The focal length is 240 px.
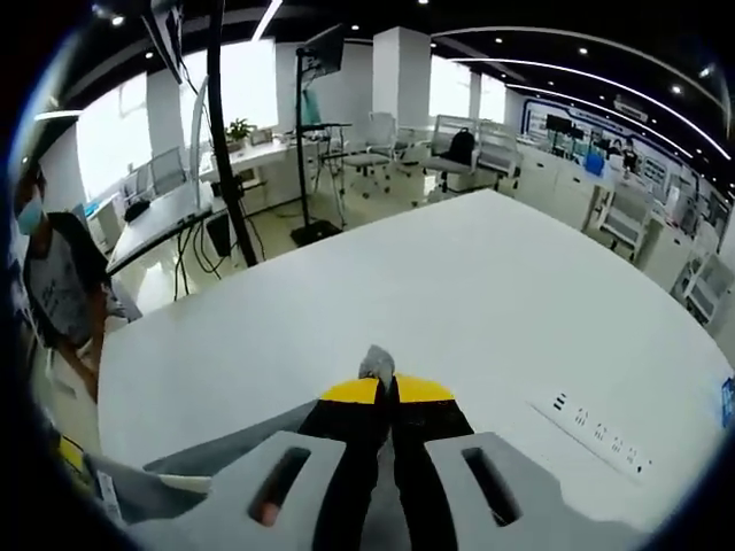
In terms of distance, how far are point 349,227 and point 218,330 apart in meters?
1.79

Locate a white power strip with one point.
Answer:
[592,434]

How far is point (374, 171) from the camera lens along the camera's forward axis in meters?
3.45

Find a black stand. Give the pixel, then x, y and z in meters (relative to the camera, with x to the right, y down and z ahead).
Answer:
[218, 139], at (-0.372, -0.296, 0.411)

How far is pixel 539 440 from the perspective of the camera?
171 mm

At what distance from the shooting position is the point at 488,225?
55.2 cm

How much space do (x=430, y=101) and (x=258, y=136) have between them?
3000 millimetres

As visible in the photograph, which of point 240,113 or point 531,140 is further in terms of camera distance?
point 531,140

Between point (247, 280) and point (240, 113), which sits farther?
point (240, 113)

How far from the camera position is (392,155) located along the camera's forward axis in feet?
9.01

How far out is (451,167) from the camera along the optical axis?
2.05 metres

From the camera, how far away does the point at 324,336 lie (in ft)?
0.97

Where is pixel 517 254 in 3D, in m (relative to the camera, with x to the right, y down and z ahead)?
(0.288, -0.029, 0.455)

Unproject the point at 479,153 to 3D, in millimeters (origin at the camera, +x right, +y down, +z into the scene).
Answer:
(1026, -1190, 2172)

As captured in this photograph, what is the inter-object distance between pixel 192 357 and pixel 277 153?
5.603 ft

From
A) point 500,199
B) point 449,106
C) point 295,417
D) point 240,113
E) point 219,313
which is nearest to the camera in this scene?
point 295,417

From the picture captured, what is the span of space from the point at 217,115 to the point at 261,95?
12.615 feet

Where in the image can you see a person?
[52, 287]

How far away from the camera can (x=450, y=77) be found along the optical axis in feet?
13.18

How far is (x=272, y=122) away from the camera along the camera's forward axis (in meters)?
3.26
